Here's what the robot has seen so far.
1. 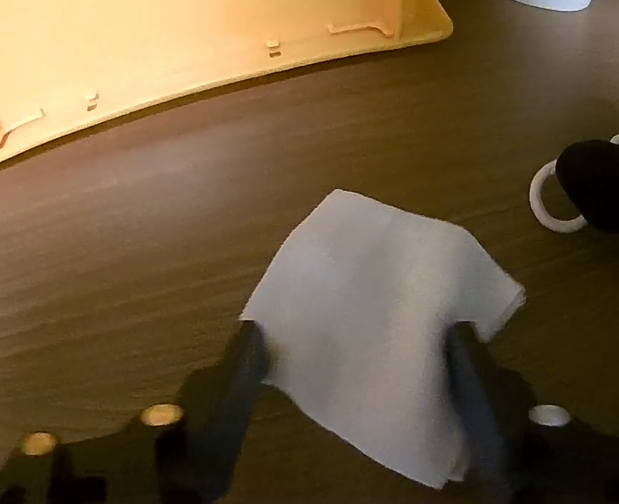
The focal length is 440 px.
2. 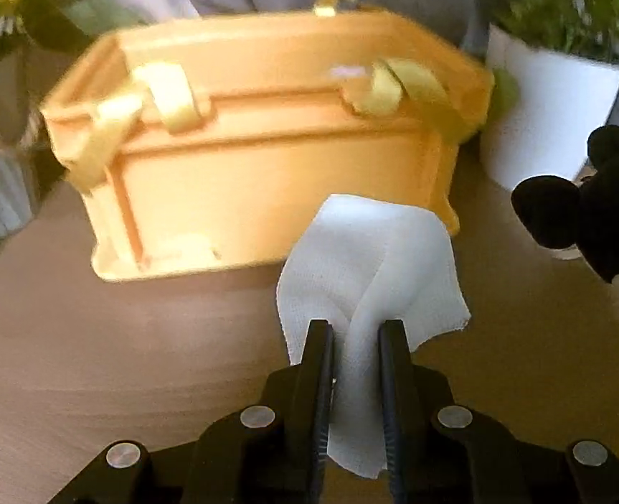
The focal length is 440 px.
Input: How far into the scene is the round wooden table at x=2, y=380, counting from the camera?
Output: 24.2 cm.
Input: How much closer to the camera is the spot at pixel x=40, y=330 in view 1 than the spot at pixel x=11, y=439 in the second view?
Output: 7.5 cm.
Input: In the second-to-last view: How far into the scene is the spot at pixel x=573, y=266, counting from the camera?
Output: 13.3 cm.
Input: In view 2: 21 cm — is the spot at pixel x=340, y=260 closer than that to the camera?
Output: Yes.
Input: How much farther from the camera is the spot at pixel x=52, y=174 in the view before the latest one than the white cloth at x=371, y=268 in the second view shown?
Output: 4.9 cm.
